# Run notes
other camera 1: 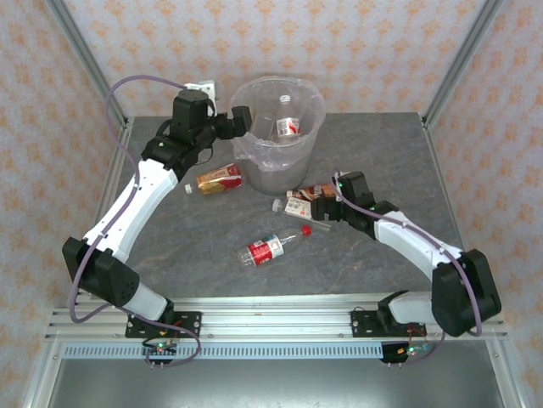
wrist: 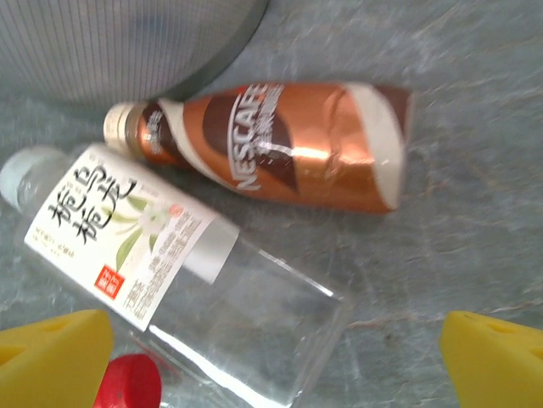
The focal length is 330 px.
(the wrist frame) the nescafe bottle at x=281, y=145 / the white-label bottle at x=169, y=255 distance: 0.068 m
